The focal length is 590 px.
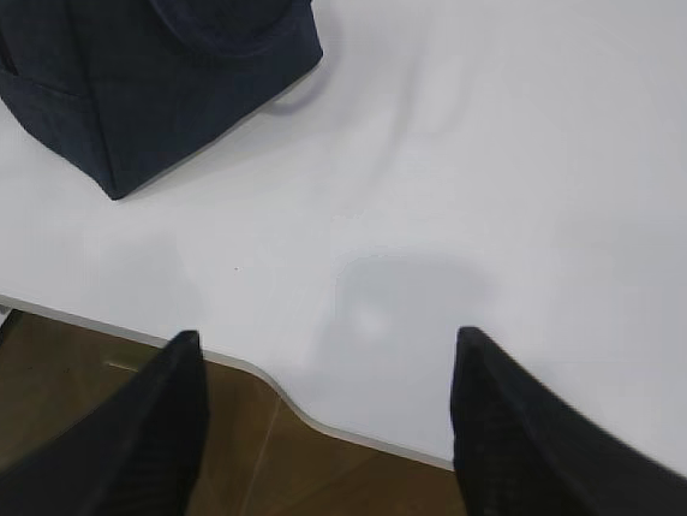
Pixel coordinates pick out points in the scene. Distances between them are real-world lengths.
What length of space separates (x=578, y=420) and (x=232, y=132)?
445 mm

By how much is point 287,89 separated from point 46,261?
23.9cm

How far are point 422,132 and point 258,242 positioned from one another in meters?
0.179

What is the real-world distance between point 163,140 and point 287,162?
99 millimetres

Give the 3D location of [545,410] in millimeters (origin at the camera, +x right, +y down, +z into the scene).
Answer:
(30, 22, 88)

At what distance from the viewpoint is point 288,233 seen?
435 millimetres

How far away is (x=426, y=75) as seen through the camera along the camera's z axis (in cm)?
55.1

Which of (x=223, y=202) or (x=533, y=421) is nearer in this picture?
(x=533, y=421)

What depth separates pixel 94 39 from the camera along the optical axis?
0.336 metres

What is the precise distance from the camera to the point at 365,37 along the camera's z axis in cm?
57.9

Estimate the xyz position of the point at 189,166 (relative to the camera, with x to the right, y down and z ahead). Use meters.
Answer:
(-0.123, -0.073, 0.467)

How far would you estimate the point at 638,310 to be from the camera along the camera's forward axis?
1.357 ft

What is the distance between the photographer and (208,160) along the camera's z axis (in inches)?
18.62

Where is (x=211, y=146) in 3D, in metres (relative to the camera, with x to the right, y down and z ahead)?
(-0.108, -0.092, 0.481)

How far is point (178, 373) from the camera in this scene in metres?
0.098

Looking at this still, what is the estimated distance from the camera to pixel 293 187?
46.3 centimetres

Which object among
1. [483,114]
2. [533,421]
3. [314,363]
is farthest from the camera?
[483,114]

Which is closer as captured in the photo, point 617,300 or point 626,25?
point 617,300

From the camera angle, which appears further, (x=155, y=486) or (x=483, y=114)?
(x=483, y=114)

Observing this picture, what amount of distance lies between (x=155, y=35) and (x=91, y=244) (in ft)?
0.504

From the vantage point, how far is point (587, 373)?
385mm

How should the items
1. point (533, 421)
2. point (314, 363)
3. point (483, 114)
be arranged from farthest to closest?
point (483, 114) > point (314, 363) > point (533, 421)

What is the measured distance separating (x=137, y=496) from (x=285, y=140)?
433mm
